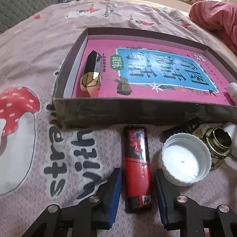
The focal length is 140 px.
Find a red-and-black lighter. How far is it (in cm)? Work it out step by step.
Pixel: (137, 164)
Opposite edges: (124, 169), (150, 167)
Size in the image = √((150 − 124)² + (169 − 167)²) = 26 px
Real size ≈ 2.3 cm
Depth = focal length × real size ÷ size in the image = 140 × 2.3 ÷ 26 = 12.4 cm
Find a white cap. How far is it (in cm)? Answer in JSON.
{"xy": [185, 159], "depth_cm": 12.6}
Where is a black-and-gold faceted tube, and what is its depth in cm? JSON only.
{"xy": [91, 76], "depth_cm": 13.4}
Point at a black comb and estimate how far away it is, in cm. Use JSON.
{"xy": [181, 128], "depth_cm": 14.6}
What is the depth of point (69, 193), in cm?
9.7
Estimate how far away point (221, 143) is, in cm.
12.8
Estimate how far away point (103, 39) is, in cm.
23.4
